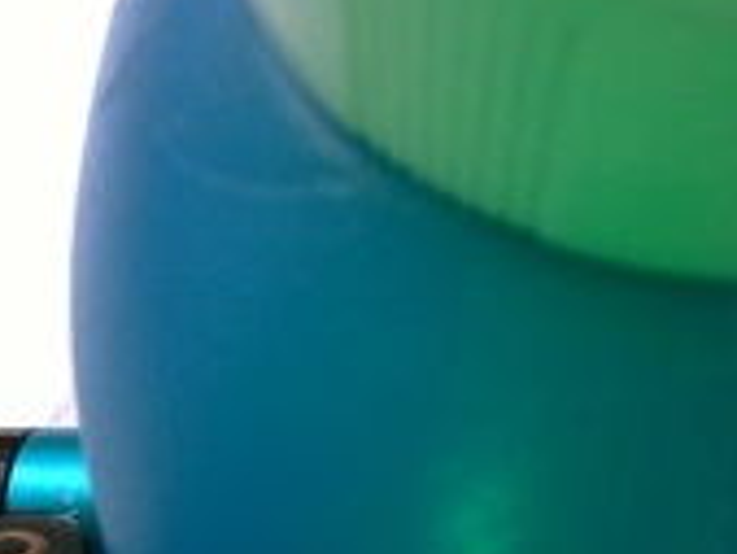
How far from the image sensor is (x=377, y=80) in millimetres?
62

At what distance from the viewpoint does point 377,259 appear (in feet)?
0.202

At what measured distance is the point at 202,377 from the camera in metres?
0.065

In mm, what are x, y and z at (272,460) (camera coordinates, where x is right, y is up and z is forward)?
(-6, -12, 62)

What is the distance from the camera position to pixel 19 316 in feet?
0.747

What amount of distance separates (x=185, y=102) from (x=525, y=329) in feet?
0.097

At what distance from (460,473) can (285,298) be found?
0.054ft

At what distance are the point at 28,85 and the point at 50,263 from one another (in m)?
0.056

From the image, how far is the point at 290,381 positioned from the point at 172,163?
0.061 ft

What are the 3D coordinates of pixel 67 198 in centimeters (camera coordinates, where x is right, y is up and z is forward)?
(-7.5, 1.9, 24.2)

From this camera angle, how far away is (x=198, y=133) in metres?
0.068

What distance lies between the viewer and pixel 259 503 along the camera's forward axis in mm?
62

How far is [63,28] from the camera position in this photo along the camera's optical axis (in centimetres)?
26.9

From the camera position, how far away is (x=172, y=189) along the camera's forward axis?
69 mm

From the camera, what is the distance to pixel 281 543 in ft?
0.201

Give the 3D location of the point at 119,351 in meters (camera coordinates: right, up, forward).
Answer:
(-0.019, -0.006, 0.072)
